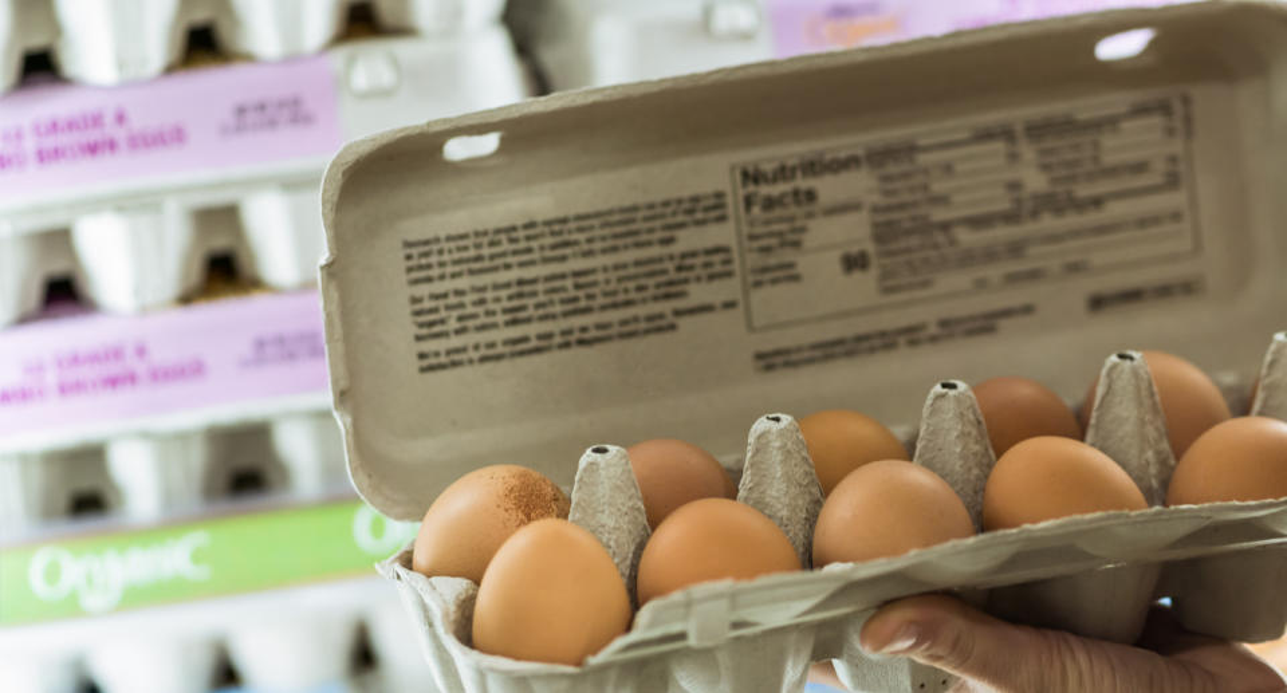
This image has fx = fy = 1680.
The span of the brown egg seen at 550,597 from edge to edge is 0.044 meters.
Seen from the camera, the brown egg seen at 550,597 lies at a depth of 0.475 meters.
